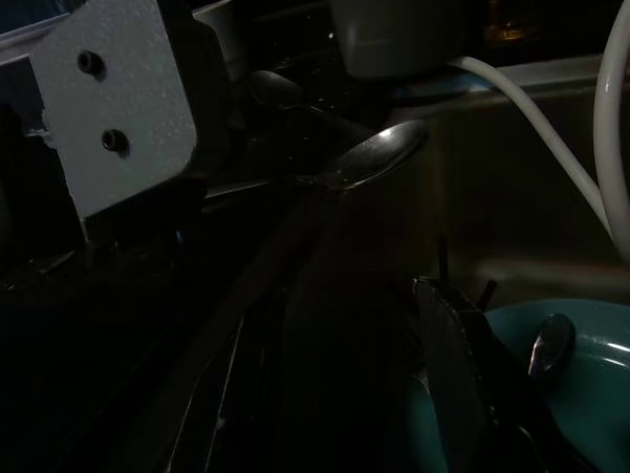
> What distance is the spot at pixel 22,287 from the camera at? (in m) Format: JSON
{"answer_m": 0.237}
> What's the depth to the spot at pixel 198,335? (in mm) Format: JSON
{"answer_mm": 180}
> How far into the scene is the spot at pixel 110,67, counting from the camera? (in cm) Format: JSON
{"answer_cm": 11.1}
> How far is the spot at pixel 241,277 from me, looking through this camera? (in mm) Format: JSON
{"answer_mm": 203}
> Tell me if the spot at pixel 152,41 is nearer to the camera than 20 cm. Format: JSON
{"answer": true}
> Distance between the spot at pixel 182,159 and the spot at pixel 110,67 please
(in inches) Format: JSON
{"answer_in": 1.2}
